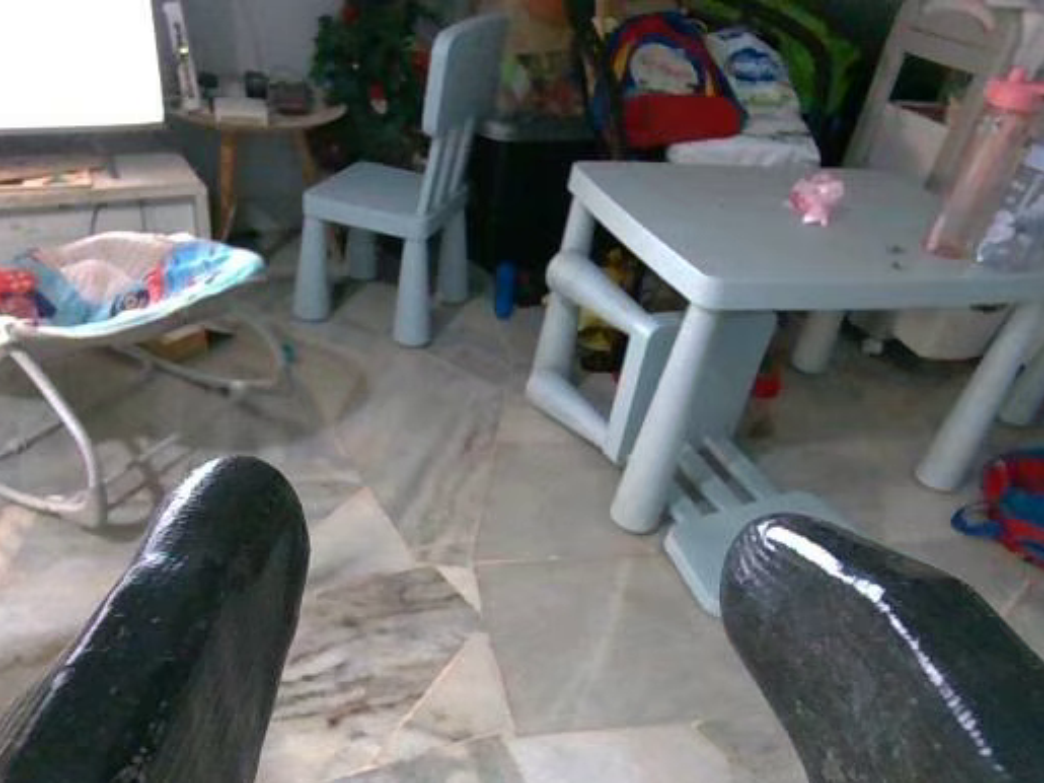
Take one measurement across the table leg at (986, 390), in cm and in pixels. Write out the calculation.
True span ~ 36.3 cm
Edges: (931, 488), (1035, 305)
Span in the image = sqrt((1035 - 931)**2 + (488 - 305)**2) = 210 px
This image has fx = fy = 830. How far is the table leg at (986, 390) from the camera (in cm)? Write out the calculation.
Depth = focal length * true span / span in the image = 830 * 36.3 / 210 = 143.5 cm
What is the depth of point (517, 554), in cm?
130.0
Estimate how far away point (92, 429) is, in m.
1.42
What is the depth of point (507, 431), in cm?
155.1
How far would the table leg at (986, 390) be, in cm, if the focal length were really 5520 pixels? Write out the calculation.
Depth = focal length * true span / span in the image = 5520 * 36.3 / 210 = 954.2 cm
